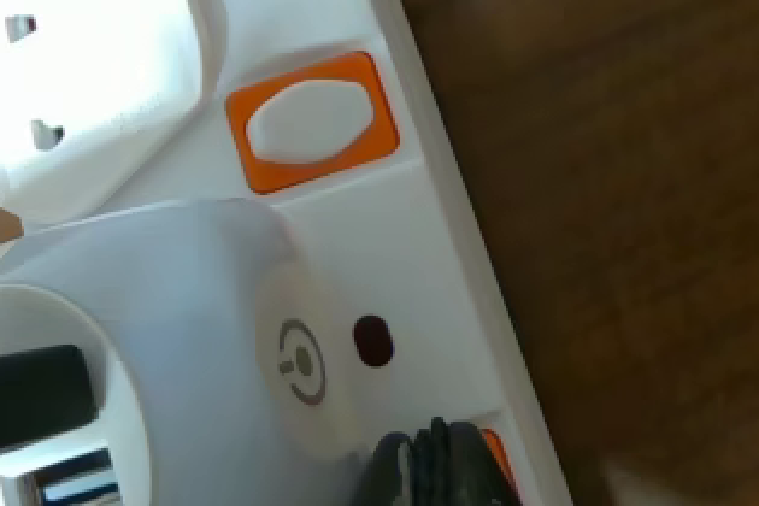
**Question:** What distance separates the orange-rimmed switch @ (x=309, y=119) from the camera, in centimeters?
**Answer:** 11.0 cm

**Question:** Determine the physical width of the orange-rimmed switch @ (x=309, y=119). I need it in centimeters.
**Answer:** 1.5 cm

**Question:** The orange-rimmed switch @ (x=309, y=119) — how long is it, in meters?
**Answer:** 0.022 m

